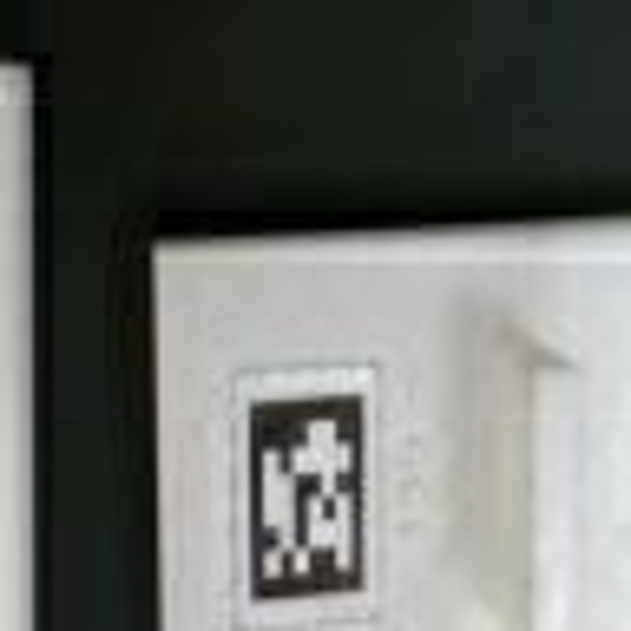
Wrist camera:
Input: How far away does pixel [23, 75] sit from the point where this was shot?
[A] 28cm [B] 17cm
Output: [B] 17cm
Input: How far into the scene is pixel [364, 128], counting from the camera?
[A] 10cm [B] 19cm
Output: [B] 19cm
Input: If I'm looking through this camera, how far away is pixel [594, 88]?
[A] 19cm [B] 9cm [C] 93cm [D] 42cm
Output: [A] 19cm
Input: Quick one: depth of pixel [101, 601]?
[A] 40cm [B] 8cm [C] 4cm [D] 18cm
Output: [D] 18cm
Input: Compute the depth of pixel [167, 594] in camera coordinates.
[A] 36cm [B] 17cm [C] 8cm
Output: [B] 17cm
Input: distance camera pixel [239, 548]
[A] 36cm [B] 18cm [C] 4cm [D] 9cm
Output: [B] 18cm
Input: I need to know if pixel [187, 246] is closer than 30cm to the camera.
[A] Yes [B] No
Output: [A] Yes
